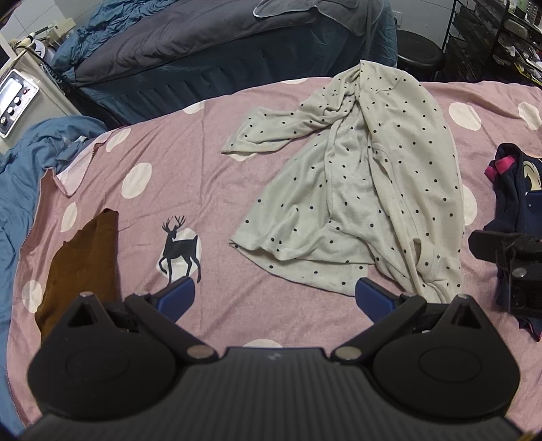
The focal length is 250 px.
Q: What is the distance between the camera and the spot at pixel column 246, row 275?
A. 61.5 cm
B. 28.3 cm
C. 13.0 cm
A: B
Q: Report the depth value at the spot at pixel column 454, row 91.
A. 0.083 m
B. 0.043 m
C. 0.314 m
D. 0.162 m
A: C
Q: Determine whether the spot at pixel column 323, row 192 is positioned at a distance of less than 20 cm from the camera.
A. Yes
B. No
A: B
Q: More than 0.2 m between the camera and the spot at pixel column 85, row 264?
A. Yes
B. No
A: A
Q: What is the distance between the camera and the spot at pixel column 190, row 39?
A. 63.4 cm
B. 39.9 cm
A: A
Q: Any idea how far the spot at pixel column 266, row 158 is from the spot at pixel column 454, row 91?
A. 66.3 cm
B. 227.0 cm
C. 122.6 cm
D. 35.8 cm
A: D
